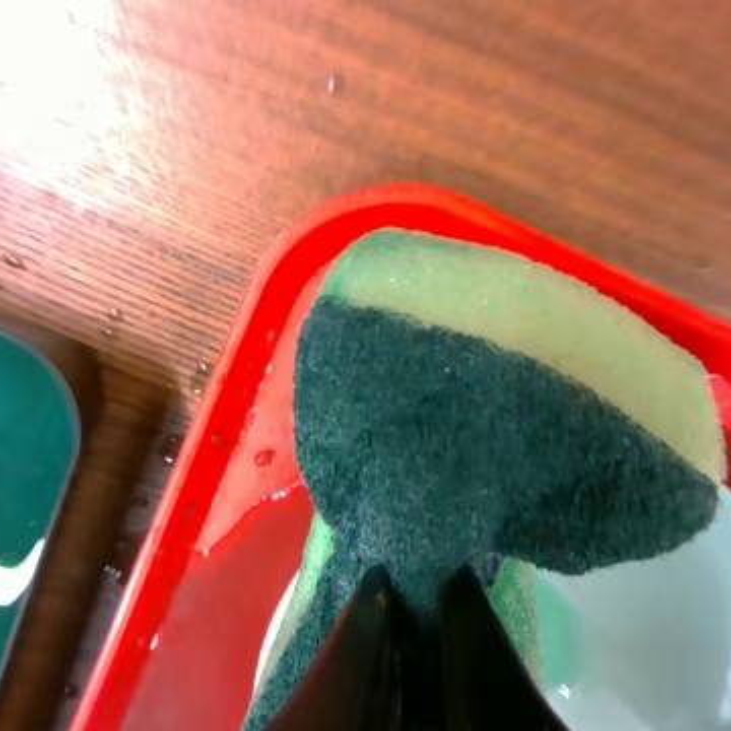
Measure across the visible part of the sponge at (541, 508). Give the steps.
Physical size ≈ 6.2 cm
Edges: (305, 477), (699, 529)
Apparent size = √((699 − 305)² + (529 − 477)²) = 397 px
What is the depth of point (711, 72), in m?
0.213
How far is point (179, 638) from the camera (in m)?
0.216
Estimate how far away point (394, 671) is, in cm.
7.7
